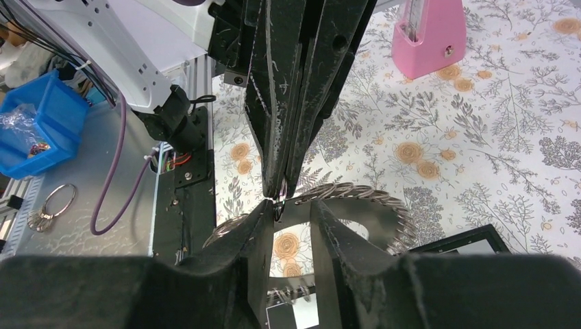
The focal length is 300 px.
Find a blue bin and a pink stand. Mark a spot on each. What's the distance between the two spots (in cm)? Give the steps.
Blue bin: pixel (61, 106), depth ≈ 73.0 cm
Pink stand: pixel (426, 55), depth ≈ 50.0 cm
Gap across the image ≈ 80.6 cm
Depth gap = 73.0 − 50.0 = 23.0 cm
Distance = √(gap across the image² + depth gap²) = √(80.6² + 23.0²) = 83.8 cm
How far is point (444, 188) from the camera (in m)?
0.417
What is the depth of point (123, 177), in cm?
63.6
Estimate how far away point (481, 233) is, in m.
0.354
